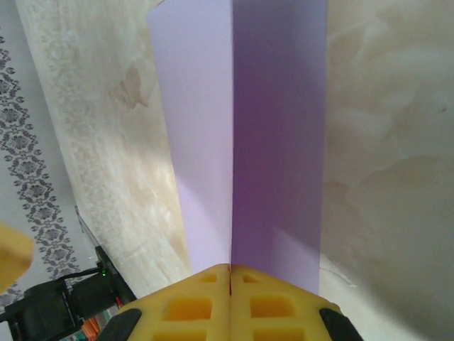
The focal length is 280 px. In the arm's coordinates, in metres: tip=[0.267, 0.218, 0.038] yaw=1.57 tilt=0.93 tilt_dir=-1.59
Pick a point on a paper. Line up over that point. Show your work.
Paper: pixel (277, 142)
Going straight down, the gripper lands at: (269, 255)
Gap right in the image ≈ -0.004 m
Gap up in the image ≈ 0.042 m
Image right, in the arm's axes = (cos(yaw), sin(yaw)) = (cos(1.57), sin(1.57)) = (0.001, 1.000)
Image up, in the arm's axes = (-sin(yaw), cos(yaw)) = (-1.000, 0.001)
Move = gap right · image right + gap up · image up = -0.004 · (0.001, 1.000) + 0.042 · (-1.000, 0.001) = (-0.042, -0.004) m
Goal = tip + move = (0.267, 0.218) + (-0.042, -0.004) = (0.225, 0.214) m
Length of the move = √((-0.042)² + (-0.004)²) = 0.042 m
Lined up before the move (within 0.02 m)? 0.042 ≥ 0.02, so no
